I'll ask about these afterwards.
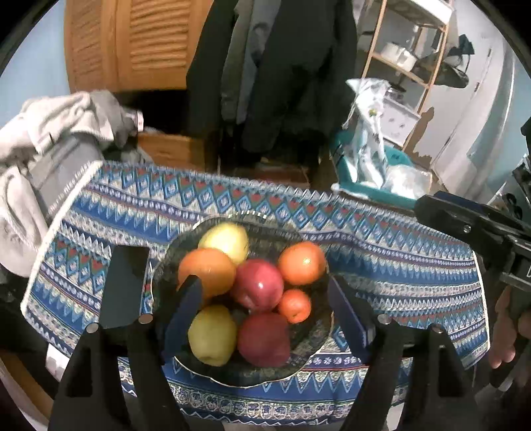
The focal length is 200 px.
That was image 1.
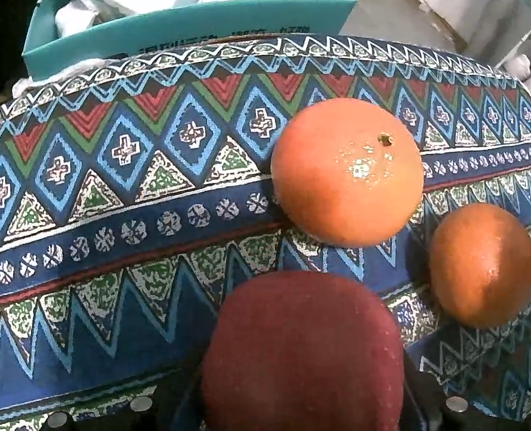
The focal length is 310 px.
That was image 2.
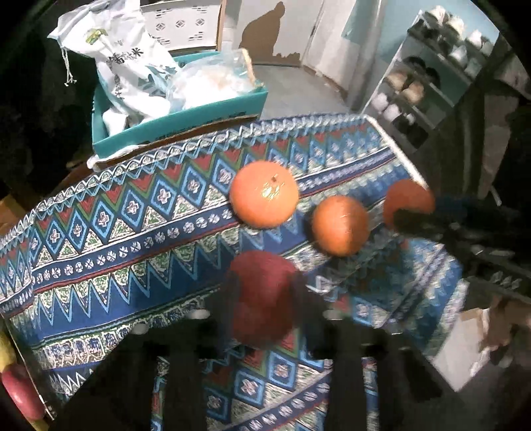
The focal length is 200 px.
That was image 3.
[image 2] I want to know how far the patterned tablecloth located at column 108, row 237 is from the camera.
In camera coordinates, the patterned tablecloth located at column 108, row 237 has a depth of 5 inches.
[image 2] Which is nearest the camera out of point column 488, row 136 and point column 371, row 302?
Out of point column 488, row 136 and point column 371, row 302, closest to the camera is point column 371, row 302.
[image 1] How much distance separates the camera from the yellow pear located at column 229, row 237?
Seen from the camera, the yellow pear located at column 229, row 237 lies at a depth of 10 inches.
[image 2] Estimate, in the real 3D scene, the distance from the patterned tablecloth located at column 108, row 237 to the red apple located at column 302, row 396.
Between the patterned tablecloth located at column 108, row 237 and the red apple located at column 302, row 396, the distance is 4 inches.
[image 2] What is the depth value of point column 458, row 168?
Point column 458, row 168 is at a depth of 7 inches.
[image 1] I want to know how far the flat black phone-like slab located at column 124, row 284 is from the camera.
The range from the camera to the flat black phone-like slab located at column 124, row 284 is 10 inches.
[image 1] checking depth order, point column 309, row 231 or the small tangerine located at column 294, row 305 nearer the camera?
In the comparison between point column 309, row 231 and the small tangerine located at column 294, row 305, the closer to the camera is the small tangerine located at column 294, row 305.
